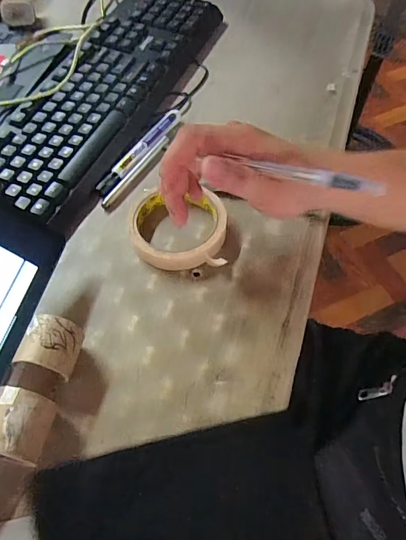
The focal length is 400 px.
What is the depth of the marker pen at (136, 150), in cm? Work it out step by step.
Opposite edges: (97, 191), (180, 112)
True span across the line of sight ≈ 12.7 cm
Apparent span = sqrt((180 - 97)^2 + (191 - 112)^2) = 115 px
Distance from the camera = focal length * true span / apparent span = 400 * 12.7 / 115 = 44.2 cm
